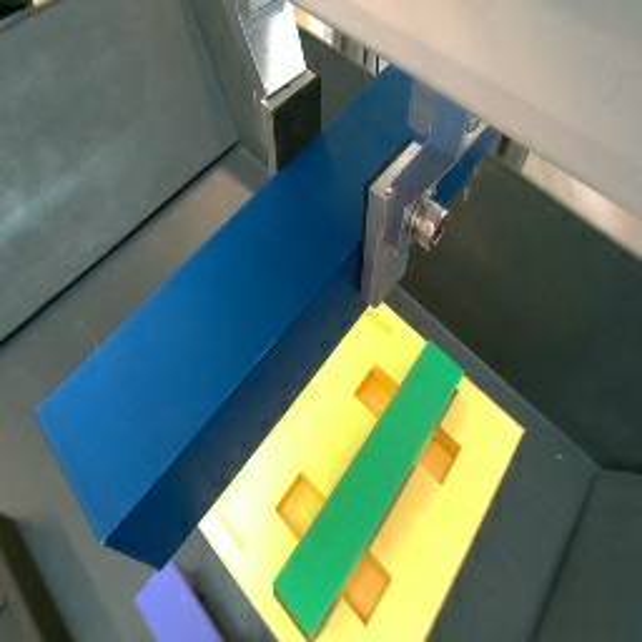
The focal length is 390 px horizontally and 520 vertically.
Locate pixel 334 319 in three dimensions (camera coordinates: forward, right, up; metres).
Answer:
(0.143, 0.008, 0.000)

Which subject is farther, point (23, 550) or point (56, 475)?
point (56, 475)

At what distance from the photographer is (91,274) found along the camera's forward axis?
47.4cm

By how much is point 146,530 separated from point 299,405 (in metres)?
0.252

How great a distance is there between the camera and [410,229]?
0.123 meters

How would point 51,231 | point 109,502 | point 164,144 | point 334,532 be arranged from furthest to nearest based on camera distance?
point 164,144 > point 51,231 > point 334,532 > point 109,502

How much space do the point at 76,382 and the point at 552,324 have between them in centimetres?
35.9

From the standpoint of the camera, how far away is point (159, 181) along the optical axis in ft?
1.681

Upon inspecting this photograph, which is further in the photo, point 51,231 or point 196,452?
point 51,231

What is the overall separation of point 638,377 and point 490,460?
0.123 meters

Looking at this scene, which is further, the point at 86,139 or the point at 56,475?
the point at 86,139

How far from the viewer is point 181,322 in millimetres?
121

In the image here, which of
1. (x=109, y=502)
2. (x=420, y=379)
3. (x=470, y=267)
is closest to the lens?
(x=109, y=502)

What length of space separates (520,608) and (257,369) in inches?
13.38

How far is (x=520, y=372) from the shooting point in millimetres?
395

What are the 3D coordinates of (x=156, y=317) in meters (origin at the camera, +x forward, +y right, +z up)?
(0.122, -0.049, 0.001)

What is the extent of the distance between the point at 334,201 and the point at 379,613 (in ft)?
0.804

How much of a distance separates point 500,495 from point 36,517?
0.435 meters

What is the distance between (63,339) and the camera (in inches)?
17.17

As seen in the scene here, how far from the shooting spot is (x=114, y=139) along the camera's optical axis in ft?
1.593

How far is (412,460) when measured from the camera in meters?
0.304

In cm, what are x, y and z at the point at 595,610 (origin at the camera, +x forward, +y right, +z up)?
(30.6, 22.2, -17.1)

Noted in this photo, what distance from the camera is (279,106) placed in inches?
5.45
